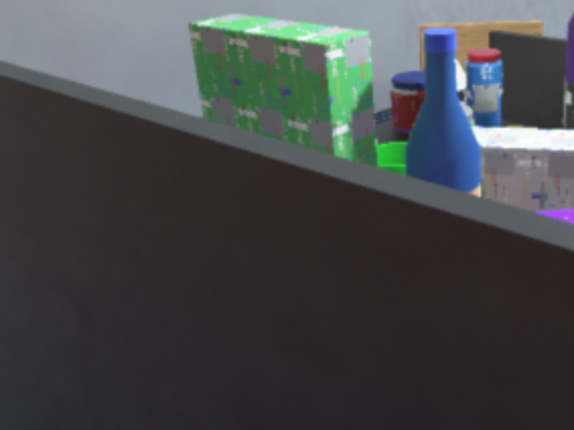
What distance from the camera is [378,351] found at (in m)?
0.384

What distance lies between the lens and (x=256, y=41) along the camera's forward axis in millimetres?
767

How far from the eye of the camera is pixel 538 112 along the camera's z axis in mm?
1612

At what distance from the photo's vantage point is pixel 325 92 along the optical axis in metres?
0.723

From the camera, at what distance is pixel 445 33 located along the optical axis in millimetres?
722

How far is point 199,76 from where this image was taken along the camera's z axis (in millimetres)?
851

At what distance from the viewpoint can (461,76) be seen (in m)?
1.242

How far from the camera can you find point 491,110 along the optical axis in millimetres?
1345

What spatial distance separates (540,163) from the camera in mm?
820
